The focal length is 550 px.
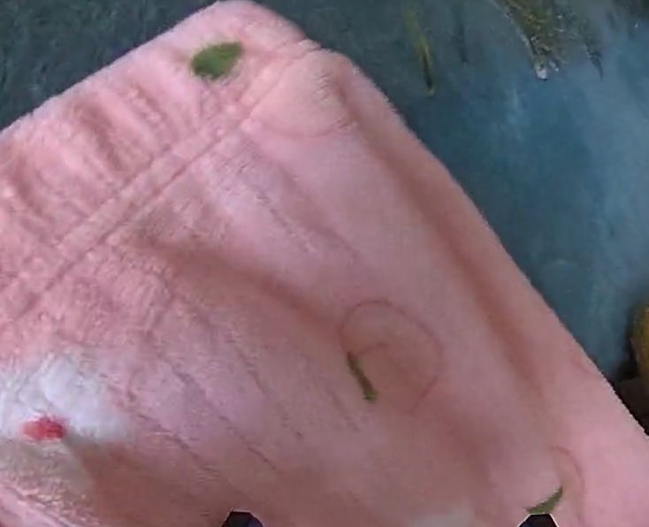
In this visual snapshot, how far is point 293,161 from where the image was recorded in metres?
0.139

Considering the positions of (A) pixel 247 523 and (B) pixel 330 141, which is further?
(B) pixel 330 141

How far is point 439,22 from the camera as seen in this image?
0.269m

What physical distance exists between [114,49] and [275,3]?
0.235 ft

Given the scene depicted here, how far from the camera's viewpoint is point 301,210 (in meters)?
0.141

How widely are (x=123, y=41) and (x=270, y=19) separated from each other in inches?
1.71

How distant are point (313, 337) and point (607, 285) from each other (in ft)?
0.998

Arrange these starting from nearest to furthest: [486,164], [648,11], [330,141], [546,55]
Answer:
[330,141] < [486,164] < [546,55] < [648,11]

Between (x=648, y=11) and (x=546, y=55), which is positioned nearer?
(x=546, y=55)

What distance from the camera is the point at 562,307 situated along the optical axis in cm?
29.7

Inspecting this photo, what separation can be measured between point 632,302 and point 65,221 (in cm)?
42.2

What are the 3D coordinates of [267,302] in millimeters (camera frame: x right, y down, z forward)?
(-14, 9, 130)

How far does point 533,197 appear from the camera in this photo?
296 mm

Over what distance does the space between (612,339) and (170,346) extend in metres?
0.335

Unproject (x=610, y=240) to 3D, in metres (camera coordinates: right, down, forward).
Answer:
(0.219, -0.025, 0.381)

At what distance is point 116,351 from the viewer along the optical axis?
10.2 centimetres

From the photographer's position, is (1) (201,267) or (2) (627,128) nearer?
(1) (201,267)

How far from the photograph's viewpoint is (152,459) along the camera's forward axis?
4.00 inches

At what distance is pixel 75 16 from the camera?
0.134m

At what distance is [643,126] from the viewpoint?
55.2cm

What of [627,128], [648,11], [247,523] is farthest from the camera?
[648,11]

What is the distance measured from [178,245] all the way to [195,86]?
0.041m

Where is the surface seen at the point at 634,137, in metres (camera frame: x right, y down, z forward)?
(0.324, -0.152, 0.509)
